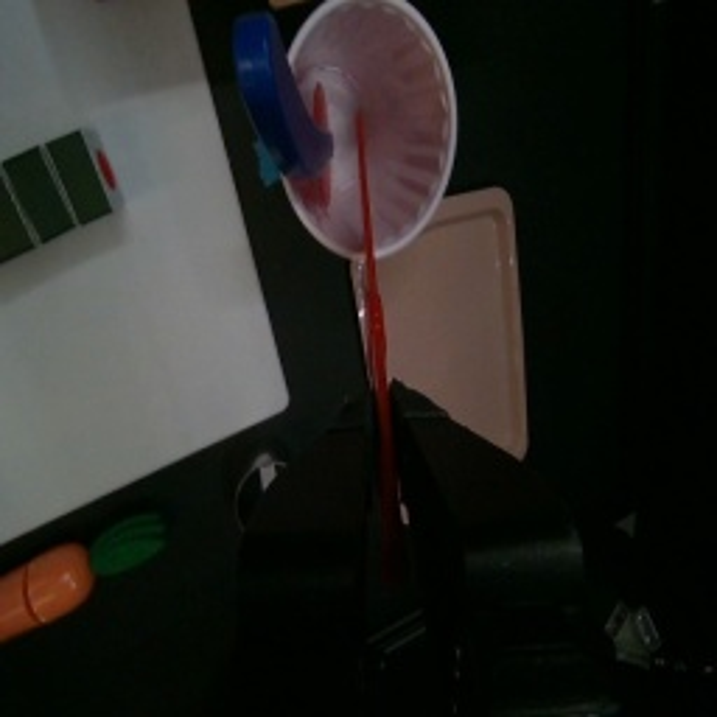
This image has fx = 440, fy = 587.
| depth at the toy carrot at (51, 586) | 327 mm |
| camera proximity point (163, 357) vs the pink tray at (471, 306) | point (163, 357) |
| point (247, 214) camera distance | 330 mm |
| d(point (102, 161), the pink tray at (471, 306)) | 305 mm |
| point (180, 427) z-depth | 354 mm |
| viewer distance to point (639, 651) | 588 mm |
